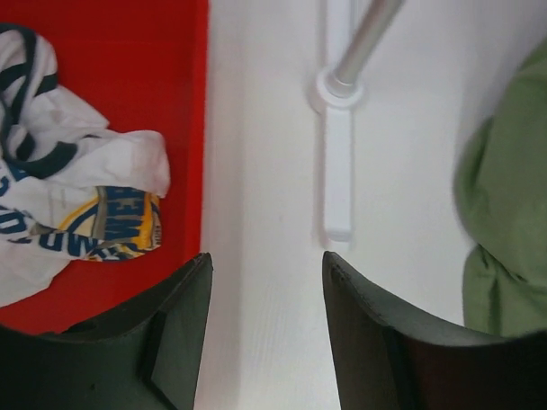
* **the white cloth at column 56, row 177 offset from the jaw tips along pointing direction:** 13.0 centimeters
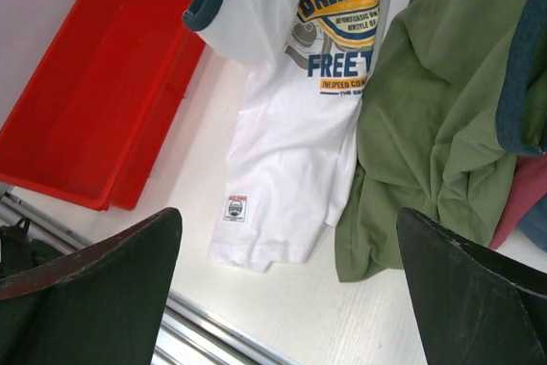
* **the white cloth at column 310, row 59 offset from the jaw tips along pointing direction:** 30.6 centimeters
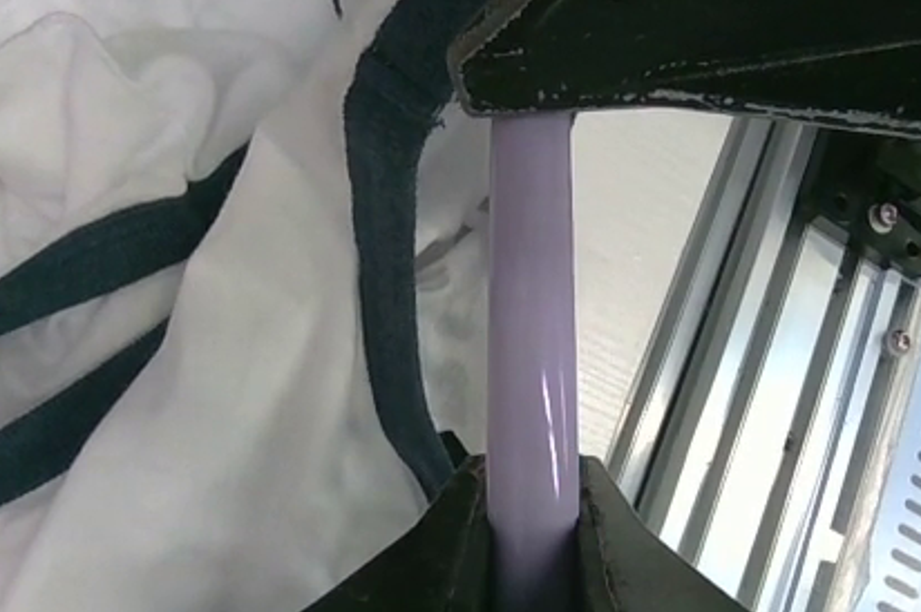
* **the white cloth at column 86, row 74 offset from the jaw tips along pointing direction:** 10.2 centimeters
